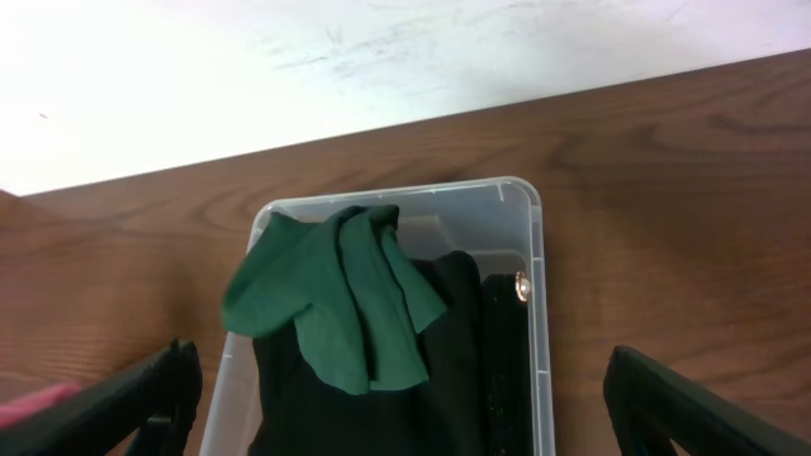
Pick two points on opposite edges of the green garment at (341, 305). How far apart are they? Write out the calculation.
Real size ≈ 14.8 cm
Opposite edges: (310, 364), (396, 206)
Size in the image = √((396 - 310)² + (364 - 206)²) = 180 px
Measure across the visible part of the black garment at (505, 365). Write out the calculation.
Real size ≈ 3.3 cm
Opposite edges: (483, 366), (529, 364)
Size in the image = √((529 - 483)² + (366 - 364)²) = 46 px
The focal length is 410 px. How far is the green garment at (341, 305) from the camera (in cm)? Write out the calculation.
Distance = focal length · real size / size in the image = 410 · 14.8 / 180 = 33.7 cm
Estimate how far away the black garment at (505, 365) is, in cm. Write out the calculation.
Distance = focal length · real size / size in the image = 410 · 3.3 / 46 = 29.4 cm
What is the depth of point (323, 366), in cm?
31.6
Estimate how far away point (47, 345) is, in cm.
64.2
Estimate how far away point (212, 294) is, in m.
0.571
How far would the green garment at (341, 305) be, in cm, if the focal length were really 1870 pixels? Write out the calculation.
Distance = focal length · real size / size in the image = 1870 · 14.8 / 180 = 153.8 cm
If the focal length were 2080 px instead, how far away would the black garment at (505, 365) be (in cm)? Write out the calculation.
Distance = focal length · real size / size in the image = 2080 · 3.3 / 46 = 149.2 cm
